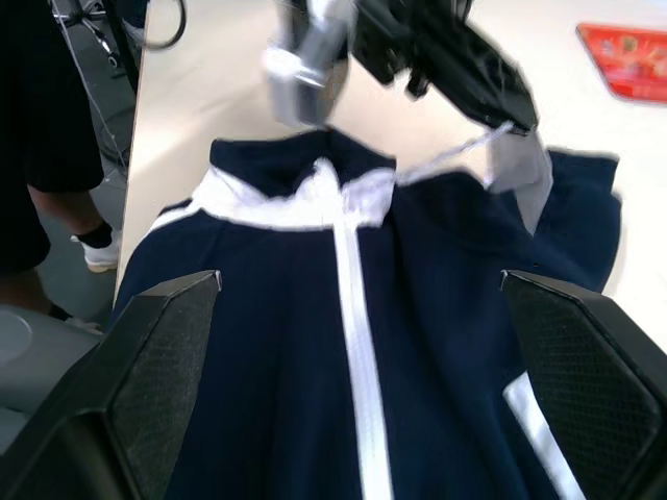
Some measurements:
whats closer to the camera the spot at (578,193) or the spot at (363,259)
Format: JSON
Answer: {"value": "spot at (363,259)"}
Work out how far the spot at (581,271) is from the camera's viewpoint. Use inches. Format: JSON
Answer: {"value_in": 10.3}
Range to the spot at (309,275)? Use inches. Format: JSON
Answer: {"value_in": 10.0}
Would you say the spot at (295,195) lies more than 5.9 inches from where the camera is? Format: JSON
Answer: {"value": true}
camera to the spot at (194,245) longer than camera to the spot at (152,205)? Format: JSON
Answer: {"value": false}
